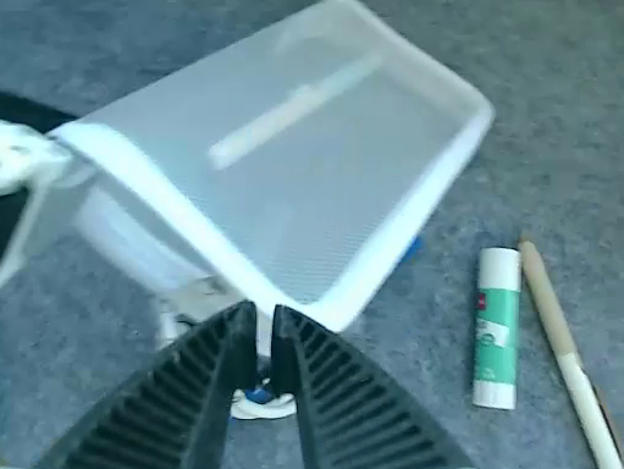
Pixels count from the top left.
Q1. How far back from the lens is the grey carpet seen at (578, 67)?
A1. The camera is 0.331 m from the grey carpet seen at (578, 67).

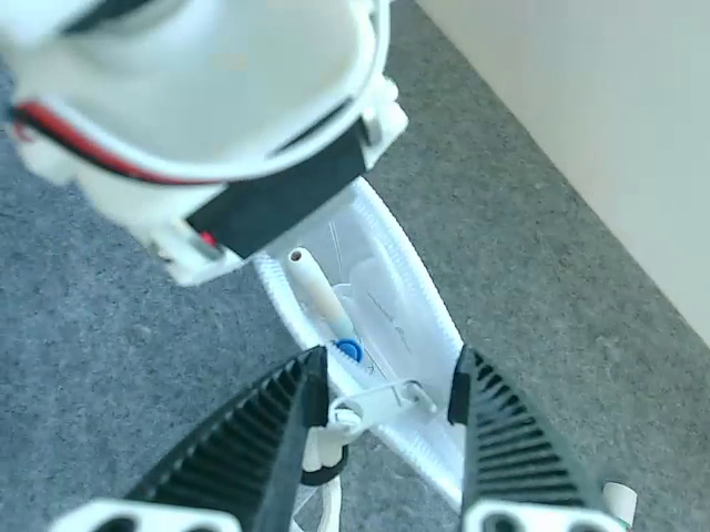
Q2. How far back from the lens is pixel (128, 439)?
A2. The camera is 0.278 m from pixel (128, 439).

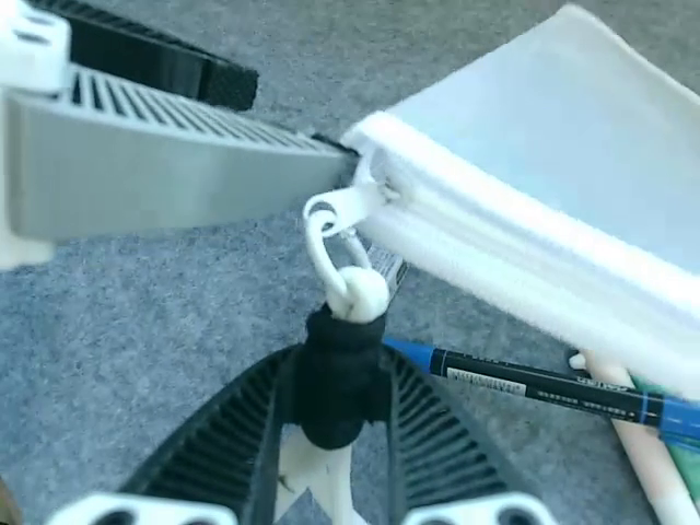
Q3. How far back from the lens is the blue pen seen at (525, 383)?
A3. The camera is 0.170 m from the blue pen seen at (525, 383).

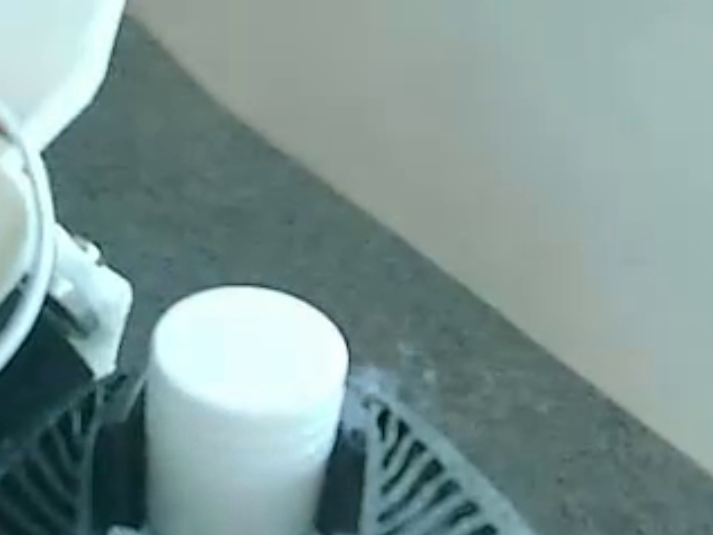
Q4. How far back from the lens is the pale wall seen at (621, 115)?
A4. The camera is 0.452 m from the pale wall seen at (621, 115).

